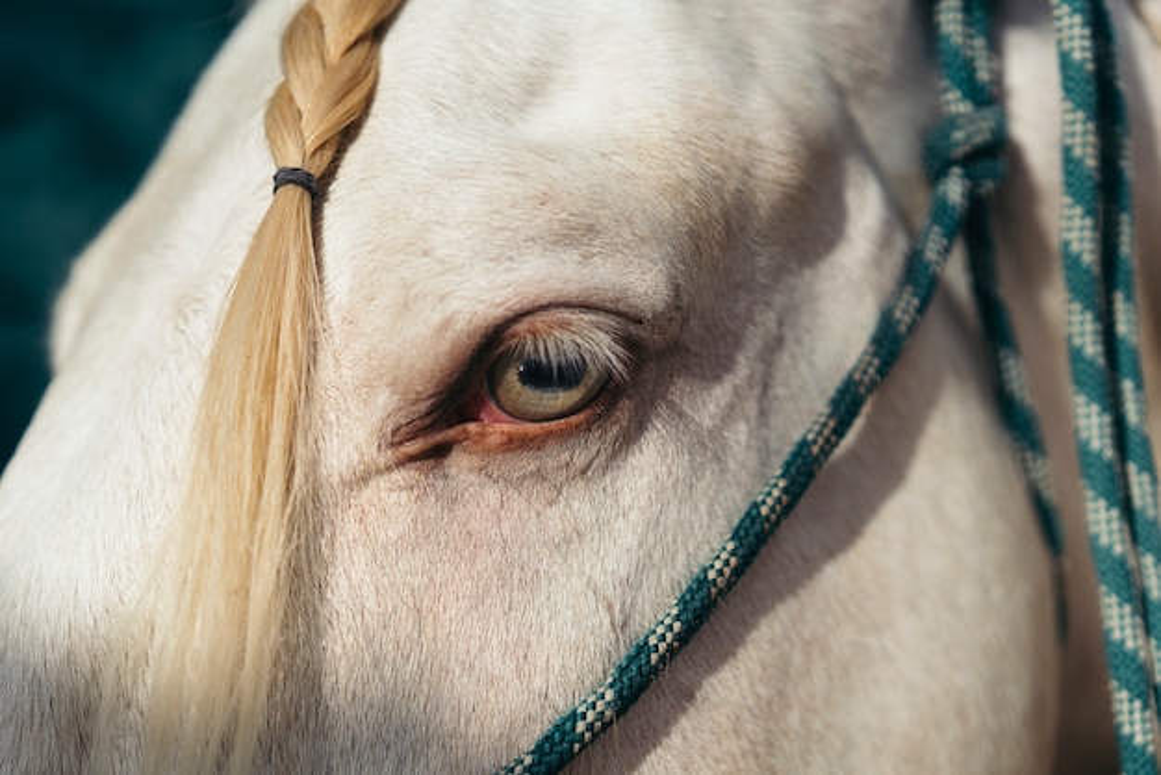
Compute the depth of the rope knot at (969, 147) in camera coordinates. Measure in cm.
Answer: 47.5 cm
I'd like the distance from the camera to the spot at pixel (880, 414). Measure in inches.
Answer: 17.9 in
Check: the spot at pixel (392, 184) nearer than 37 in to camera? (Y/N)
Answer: Y
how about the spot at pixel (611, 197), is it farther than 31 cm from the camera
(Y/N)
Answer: Y
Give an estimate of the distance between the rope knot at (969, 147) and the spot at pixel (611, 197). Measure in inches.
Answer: 4.6 in
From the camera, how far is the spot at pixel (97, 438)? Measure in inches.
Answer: 15.7 in
